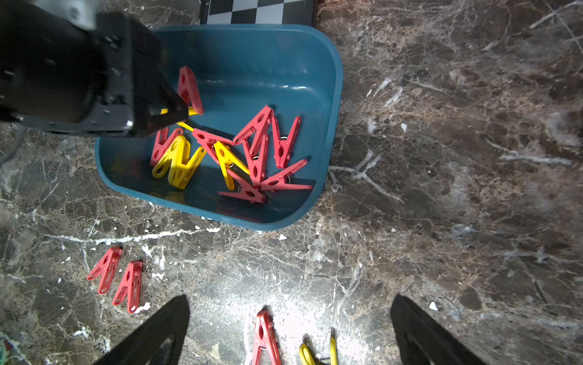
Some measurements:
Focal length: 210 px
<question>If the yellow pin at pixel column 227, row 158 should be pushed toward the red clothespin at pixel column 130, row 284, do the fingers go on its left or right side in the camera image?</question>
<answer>right</answer>
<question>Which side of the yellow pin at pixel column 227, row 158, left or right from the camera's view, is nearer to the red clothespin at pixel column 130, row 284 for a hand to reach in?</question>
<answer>left</answer>
